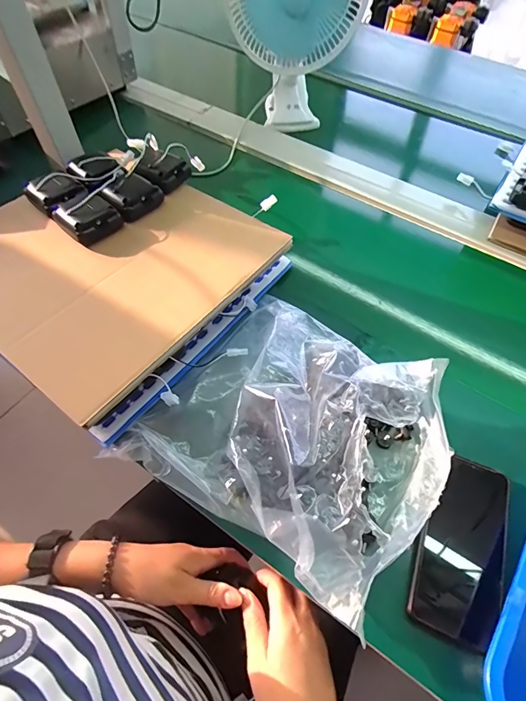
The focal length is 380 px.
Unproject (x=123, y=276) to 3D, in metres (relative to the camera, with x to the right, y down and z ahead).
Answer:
(-0.178, -0.095, 0.488)

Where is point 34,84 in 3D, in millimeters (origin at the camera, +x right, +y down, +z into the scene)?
(-260, -303, 436)

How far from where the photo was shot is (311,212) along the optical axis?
0.75 m

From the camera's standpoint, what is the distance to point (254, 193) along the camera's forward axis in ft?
2.20

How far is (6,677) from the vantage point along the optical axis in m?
0.20

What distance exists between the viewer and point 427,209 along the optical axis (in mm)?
692

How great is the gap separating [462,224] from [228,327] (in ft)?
1.57

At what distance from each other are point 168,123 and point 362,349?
2.011 ft

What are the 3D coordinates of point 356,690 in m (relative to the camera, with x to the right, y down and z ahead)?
(0.240, 0.869, 0.978)

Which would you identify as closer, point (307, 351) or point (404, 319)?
point (307, 351)

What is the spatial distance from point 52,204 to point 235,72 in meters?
1.98

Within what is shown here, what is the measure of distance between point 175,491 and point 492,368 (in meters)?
0.41

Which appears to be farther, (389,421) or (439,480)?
(439,480)

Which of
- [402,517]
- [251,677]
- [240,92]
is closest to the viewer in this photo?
[251,677]

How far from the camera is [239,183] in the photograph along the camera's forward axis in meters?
0.67

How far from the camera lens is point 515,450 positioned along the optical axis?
16.70 inches

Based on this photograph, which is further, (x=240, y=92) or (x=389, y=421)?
(x=240, y=92)

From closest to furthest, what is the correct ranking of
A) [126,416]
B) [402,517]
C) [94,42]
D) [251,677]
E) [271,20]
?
[251,677], [402,517], [126,416], [271,20], [94,42]

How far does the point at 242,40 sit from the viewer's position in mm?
627

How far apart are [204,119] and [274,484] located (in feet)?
2.48

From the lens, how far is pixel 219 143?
74.2 cm

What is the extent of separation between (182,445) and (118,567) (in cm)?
12.1

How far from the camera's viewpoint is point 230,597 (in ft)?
1.21
